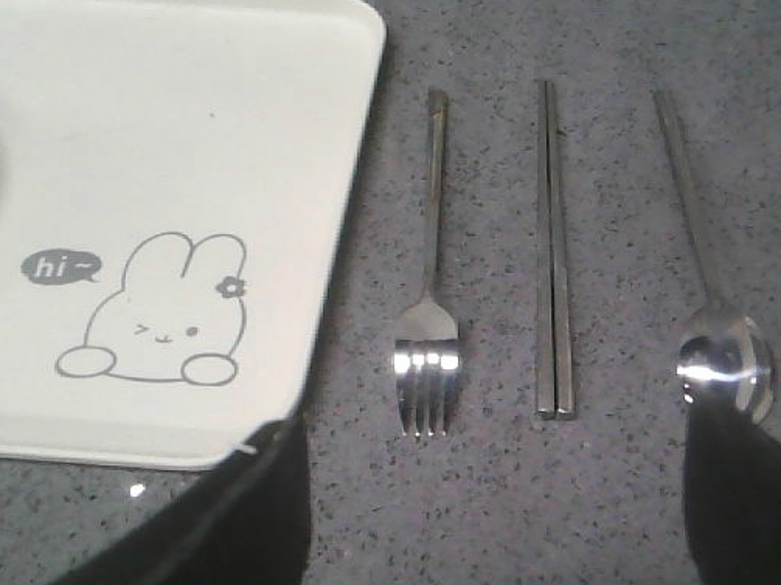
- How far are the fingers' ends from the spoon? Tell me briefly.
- Something like 20.4cm.
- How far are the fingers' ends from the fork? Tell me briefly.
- Something like 17.7cm.
